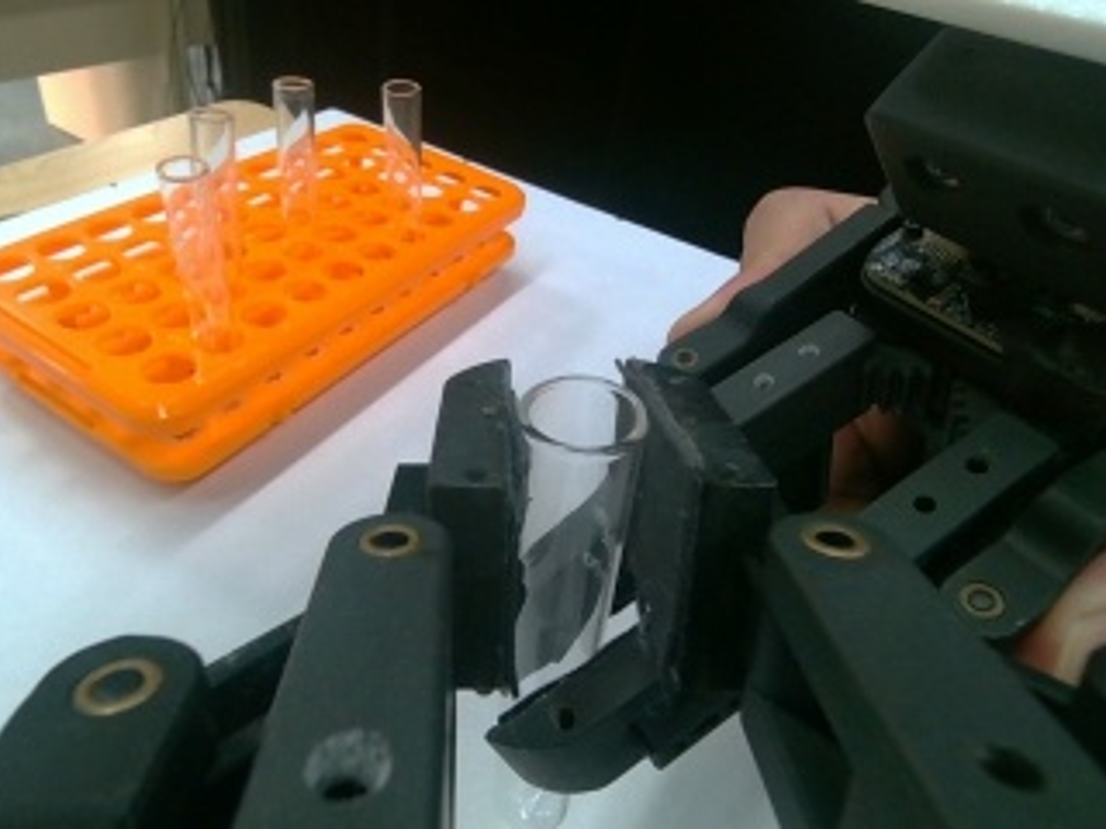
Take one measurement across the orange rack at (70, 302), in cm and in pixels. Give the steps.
Actual span ≈ 24.2 cm
Opposite edges: (25, 389), (525, 206)
Apparent span = √((525 - 25)² + (389 - 206)²) = 532 px
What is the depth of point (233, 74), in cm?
136.6
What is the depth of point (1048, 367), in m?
0.108
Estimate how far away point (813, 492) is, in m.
0.153
